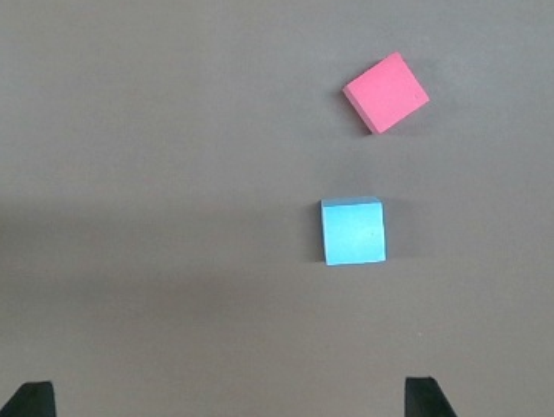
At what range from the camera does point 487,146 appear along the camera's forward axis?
63.6 centimetres

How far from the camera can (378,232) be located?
0.60 metres

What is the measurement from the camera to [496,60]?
623mm

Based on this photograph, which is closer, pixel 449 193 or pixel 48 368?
pixel 449 193

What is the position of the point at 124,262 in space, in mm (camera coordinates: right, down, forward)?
(-172, 61, 671)

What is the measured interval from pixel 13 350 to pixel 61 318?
72 millimetres

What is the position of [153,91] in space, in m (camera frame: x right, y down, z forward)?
(-0.136, -0.129, 0.644)

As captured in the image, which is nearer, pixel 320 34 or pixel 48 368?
pixel 320 34

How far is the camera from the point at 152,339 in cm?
68.2

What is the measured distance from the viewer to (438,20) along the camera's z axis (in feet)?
2.04

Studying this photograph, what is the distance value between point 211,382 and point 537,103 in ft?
1.55

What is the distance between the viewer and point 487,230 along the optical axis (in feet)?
2.13

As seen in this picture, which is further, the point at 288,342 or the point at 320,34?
the point at 288,342

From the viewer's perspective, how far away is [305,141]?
25.37 inches

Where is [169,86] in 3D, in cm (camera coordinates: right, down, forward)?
(-11.8, -13.4, 64.2)

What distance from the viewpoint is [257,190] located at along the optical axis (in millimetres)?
654

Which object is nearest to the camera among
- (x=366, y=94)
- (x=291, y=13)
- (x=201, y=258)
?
(x=366, y=94)

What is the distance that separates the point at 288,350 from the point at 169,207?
0.684ft

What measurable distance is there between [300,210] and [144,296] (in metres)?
0.20

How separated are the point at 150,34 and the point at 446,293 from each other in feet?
1.41

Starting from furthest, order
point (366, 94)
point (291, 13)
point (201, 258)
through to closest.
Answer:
1. point (201, 258)
2. point (291, 13)
3. point (366, 94)

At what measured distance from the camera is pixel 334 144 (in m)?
0.64

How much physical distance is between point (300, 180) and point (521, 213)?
0.24 meters
